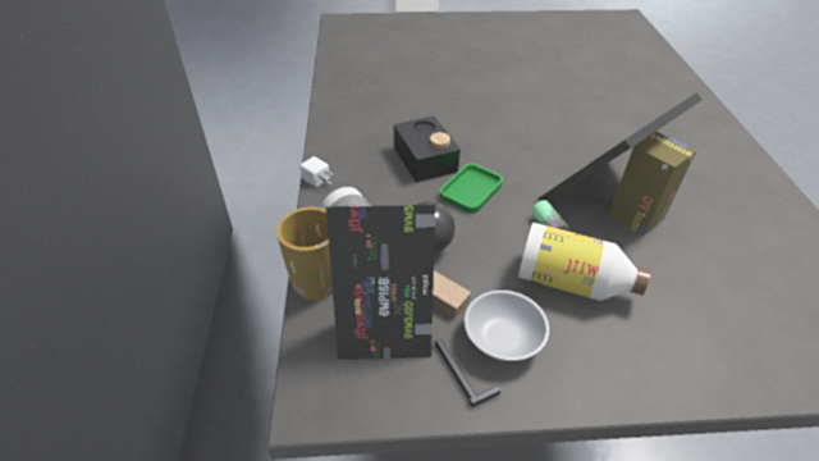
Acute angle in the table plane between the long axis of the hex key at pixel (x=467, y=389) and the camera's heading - 27 deg
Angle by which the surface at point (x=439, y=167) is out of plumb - 0 deg
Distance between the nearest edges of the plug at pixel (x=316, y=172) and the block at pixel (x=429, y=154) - 11 centimetres
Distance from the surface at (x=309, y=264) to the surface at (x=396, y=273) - 11 centimetres
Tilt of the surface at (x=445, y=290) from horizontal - 0 deg
